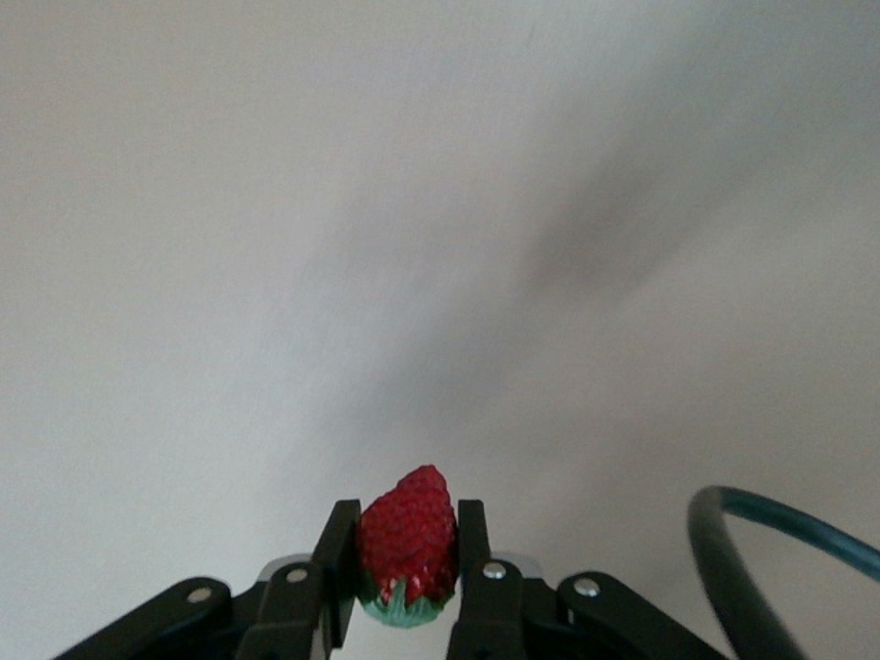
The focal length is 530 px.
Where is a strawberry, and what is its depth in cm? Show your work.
Location: (407, 550)
Endpoints: (404, 478), (409, 625)
Apparent size = sqrt((409 - 404)**2 + (625 - 478)**2) = 147 px
Actual size ~ 4.0 cm
Distance from the camera = focal length * actual size / apparent size = 530 * 4.0 / 147 = 14.4 cm
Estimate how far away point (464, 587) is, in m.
0.114
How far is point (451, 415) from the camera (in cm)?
27.1
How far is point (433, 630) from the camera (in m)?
0.344
